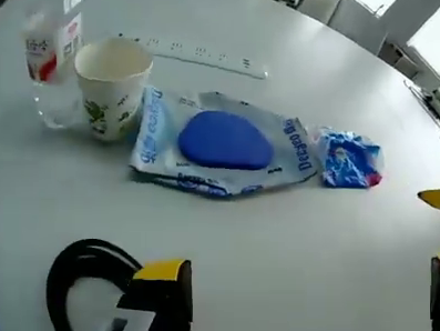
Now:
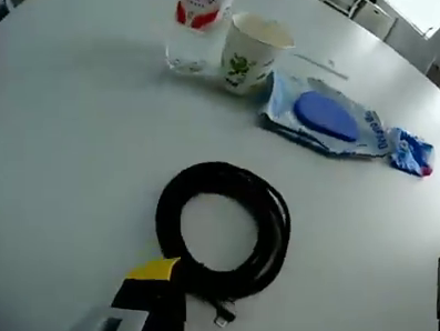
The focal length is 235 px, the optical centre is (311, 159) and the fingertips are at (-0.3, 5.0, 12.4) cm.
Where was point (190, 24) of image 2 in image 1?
[39, 78]
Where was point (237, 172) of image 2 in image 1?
[104, 248]
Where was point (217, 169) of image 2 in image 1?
[79, 253]
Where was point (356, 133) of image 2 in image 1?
[267, 156]
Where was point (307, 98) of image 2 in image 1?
[197, 123]
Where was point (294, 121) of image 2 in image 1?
[173, 163]
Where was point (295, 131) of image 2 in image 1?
[174, 177]
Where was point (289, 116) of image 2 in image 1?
[168, 156]
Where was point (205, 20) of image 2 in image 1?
[47, 70]
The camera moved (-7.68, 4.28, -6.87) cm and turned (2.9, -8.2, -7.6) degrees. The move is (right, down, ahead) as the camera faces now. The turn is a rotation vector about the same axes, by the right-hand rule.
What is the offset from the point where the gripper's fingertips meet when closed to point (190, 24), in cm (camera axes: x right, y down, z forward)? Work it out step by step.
In image 1: (39, 78)
Lens distortion: too large to triangulate
Estimated depth: about 17.6 cm
Right of the camera: about -11.7 cm
Down from the camera: about -12.8 cm
Offset = (right, down, depth) - fingertips = (-11.7, -12.8, 17.6) - (-0.3, 5.0, 12.4) = (-11.4, -17.8, 5.2) cm
Is that point where the fingertips would close? no
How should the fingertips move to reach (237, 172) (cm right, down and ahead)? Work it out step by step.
In image 1: (104, 248)
Lens distortion: too large to triangulate
Estimated depth: about 19.4 cm
Right of the camera: about -6.3 cm
Down from the camera: about 1.2 cm
Offset = (right, down, depth) - fingertips = (-6.3, 1.2, 19.4) - (-0.3, 5.0, 12.4) = (-6.0, -3.8, 7.0) cm
Is that point where the fingertips would close? no
